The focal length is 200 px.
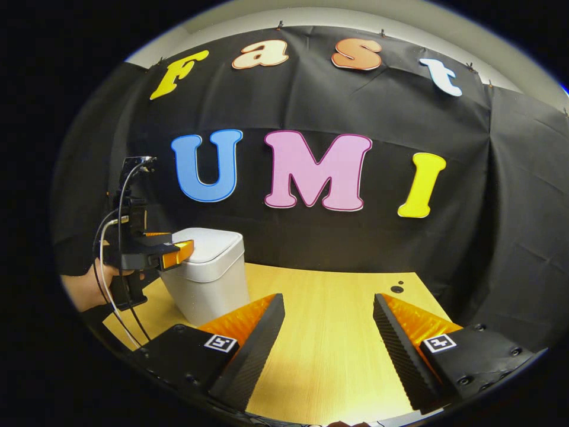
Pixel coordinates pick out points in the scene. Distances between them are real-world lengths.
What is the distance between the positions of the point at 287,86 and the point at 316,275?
0.90m

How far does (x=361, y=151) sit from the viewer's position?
60.0 centimetres

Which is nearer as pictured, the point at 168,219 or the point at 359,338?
the point at 359,338

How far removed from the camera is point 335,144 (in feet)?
2.00

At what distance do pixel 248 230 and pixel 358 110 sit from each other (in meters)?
0.70

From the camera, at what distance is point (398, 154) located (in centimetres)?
58.5

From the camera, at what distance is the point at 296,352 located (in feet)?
1.22

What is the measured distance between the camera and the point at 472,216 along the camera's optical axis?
590 mm

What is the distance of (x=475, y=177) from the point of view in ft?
1.73

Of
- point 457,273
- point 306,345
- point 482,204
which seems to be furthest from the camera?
point 457,273

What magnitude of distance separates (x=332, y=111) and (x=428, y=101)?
0.45m

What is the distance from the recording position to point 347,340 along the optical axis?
0.40m

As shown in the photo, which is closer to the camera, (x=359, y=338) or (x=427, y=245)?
(x=359, y=338)

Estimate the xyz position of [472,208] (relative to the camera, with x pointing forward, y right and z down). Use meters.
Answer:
(0.578, 0.911, -0.040)

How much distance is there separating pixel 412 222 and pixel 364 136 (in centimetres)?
45.9

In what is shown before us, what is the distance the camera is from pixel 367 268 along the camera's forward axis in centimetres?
77.8

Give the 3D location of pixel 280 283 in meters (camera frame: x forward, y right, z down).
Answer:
(0.718, -0.028, 0.320)

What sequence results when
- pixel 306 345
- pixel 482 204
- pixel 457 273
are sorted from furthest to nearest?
pixel 457 273 → pixel 482 204 → pixel 306 345

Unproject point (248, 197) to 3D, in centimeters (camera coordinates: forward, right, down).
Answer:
(73.8, -14.4, -7.3)

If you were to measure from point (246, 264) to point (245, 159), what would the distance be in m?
0.53

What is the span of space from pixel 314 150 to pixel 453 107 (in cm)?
73.0

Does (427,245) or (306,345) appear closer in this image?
(306,345)

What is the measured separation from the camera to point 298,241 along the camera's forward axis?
2.552ft
